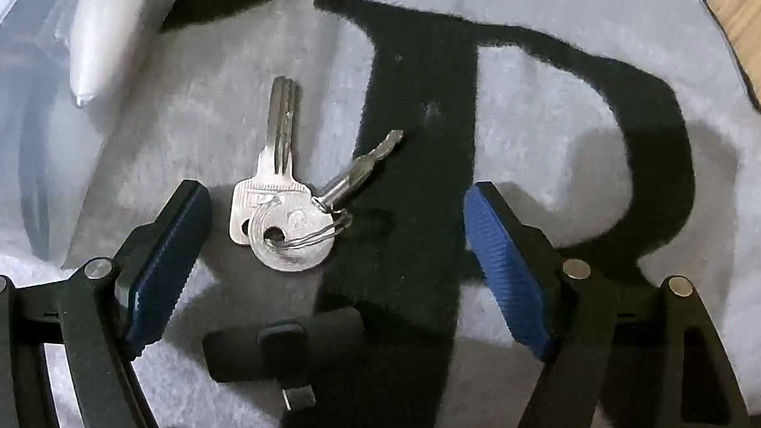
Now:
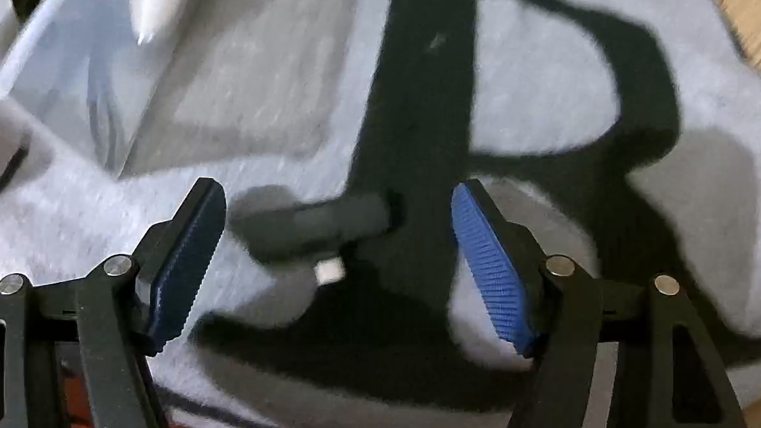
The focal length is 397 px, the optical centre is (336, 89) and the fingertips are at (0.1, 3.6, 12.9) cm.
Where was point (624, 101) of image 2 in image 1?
[636, 177]
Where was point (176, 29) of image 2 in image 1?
[122, 86]
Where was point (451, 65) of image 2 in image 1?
[446, 139]
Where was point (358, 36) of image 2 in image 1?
[336, 101]
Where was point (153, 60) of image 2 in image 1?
[95, 125]
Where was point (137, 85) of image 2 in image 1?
[77, 156]
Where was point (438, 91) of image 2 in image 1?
[429, 173]
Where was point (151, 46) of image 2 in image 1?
[92, 107]
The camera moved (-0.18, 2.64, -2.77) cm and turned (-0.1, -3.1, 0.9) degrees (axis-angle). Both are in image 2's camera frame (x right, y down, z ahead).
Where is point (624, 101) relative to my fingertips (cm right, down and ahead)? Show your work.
Same point in image 1: (636, 177)
Lens distortion: too large to triangulate
Depth ≈ 14.5 cm
Right of the camera ≈ 13.0 cm
Down from the camera ≈ 0.6 cm
Offset = (right, down, depth) − fingertips = (13.0, 0.6, 14.5) − (0.1, 3.6, 12.9) = (12.9, -3.0, 1.6) cm
Between the fingers? no
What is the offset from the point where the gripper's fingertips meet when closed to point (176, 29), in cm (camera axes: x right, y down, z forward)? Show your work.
Same point in image 1: (122, 86)
Lens distortion: noticeable, but triangulation still works here
With the camera's turn undone = (122, 86) rotated by (0.1, 3.1, -0.9) degrees = (149, 89)
Disparity in y = 89 − 29 = 60 px
Pixels from centre = 89 − 89 = 0 px
Depth = (focal length × move down − pixels from centre × move ahead) / disparity = (397 × 2.64 − 0 × (-2.77)) / 60 = (1048.08 − 0) / 60 = 1048.08 / 60 = 17.5 cm
Right of the camera ≈ -7.5 cm
Down from the camera ≈ -2.8 cm
Offset = (right, down, depth) − fingertips = (-7.5, -2.8, 17.5) − (0.1, 3.6, 12.9) = (-7.6, -6.4, 4.6) cm
Between the fingers? no
